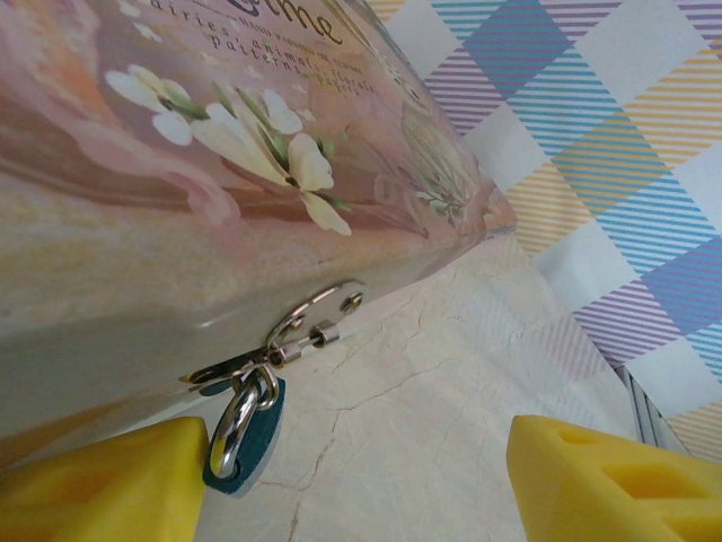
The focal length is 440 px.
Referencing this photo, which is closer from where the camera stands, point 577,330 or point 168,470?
point 168,470

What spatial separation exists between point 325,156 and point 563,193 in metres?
0.508

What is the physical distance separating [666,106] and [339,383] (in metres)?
0.500

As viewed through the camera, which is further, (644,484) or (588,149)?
(588,149)

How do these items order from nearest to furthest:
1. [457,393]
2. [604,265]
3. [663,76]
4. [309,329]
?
1. [309,329]
2. [457,393]
3. [663,76]
4. [604,265]

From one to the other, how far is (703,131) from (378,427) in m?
0.502

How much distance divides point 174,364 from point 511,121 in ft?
1.811

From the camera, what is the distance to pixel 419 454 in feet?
0.614

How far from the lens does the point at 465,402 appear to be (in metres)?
0.236

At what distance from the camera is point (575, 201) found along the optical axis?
1.740 ft

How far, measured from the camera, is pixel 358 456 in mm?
162

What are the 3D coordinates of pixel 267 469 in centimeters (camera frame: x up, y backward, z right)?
(-6.0, -13.4, -2.6)

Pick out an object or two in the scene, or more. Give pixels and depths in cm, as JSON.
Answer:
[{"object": "silver hasp", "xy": [317, 303], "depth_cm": 8.7}]

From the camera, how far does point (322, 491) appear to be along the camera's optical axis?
143 mm

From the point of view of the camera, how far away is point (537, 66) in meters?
0.508

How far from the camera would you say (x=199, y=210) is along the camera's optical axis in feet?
0.218

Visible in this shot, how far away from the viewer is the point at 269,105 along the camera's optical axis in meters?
0.098

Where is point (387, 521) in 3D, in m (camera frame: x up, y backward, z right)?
(-0.088, -0.156, 0.012)
